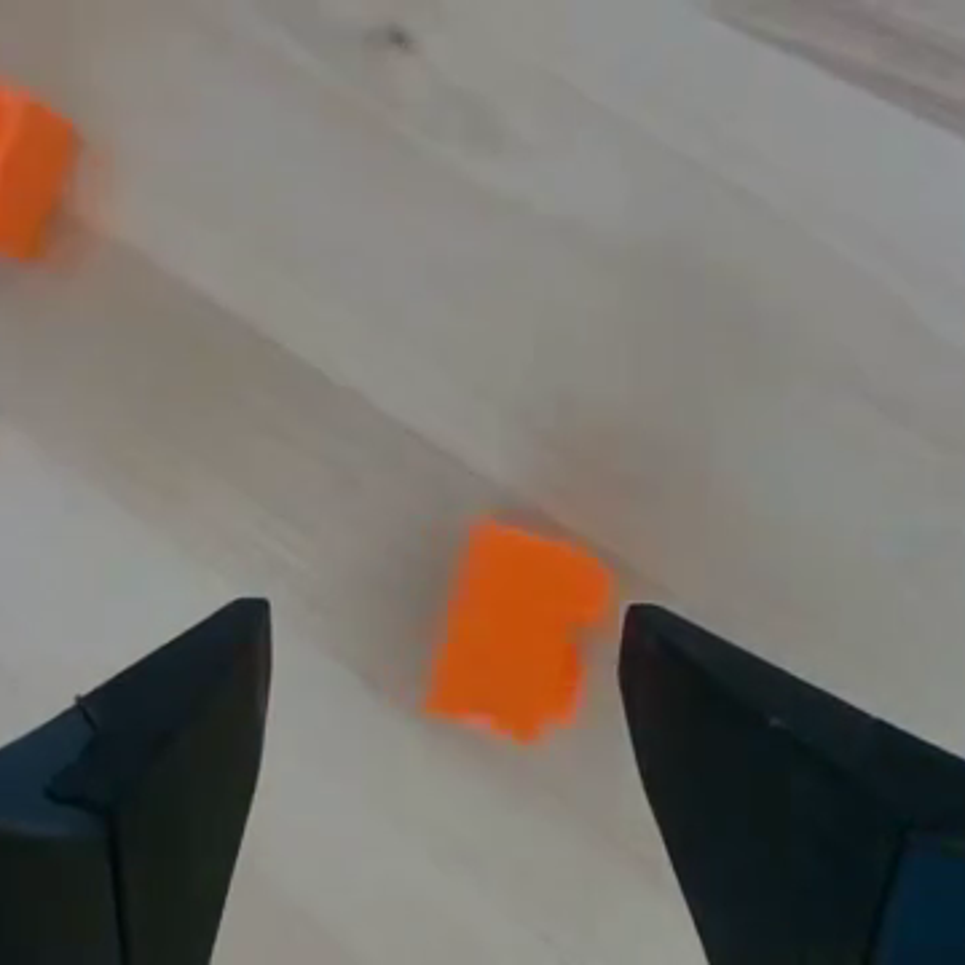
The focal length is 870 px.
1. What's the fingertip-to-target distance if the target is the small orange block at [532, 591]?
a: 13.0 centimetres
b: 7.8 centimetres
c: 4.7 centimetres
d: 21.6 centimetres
c
